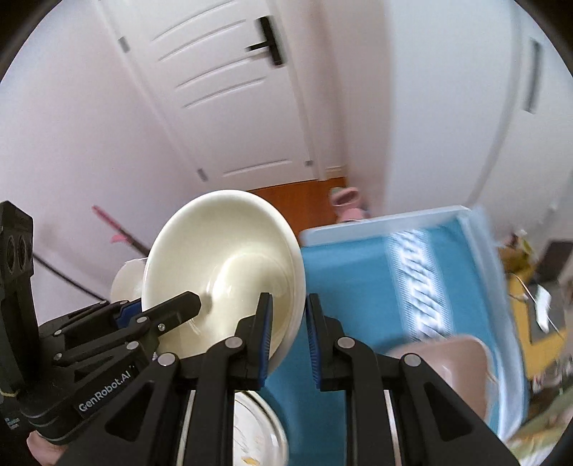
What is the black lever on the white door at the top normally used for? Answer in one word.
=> Opening
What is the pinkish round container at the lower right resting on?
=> The blue surface
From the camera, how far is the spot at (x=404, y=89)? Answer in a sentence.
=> Measured from the camera, the spot at (x=404, y=89) is 255 mm away.
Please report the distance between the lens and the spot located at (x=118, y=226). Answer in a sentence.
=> The distance between the lens and the spot located at (x=118, y=226) is 533 mm.
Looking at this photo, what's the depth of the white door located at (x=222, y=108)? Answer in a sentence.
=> The scene depth at the white door located at (x=222, y=108) is 1001 mm.
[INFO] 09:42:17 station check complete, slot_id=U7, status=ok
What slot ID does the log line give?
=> The log line gives the slot ID as U7.
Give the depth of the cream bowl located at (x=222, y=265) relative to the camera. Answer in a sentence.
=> The cream bowl located at (x=222, y=265) lies at roughly 163 mm from the camera.
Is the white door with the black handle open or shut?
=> It looks shut
